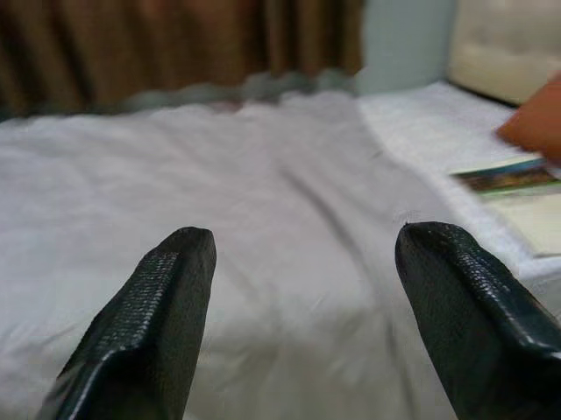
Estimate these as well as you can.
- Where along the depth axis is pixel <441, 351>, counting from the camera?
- From where the picture was taken, pixel <441, 351> is about 75 mm away.
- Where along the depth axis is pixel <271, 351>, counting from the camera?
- From where the picture was taken, pixel <271, 351> is about 475 mm away.
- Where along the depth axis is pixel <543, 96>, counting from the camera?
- From where the picture was taken, pixel <543, 96> is about 828 mm away.
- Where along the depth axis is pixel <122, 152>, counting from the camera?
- From where the picture was taken, pixel <122, 152> is about 947 mm away.
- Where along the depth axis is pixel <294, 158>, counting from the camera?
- From where the picture was taken, pixel <294, 158> is about 864 mm away.
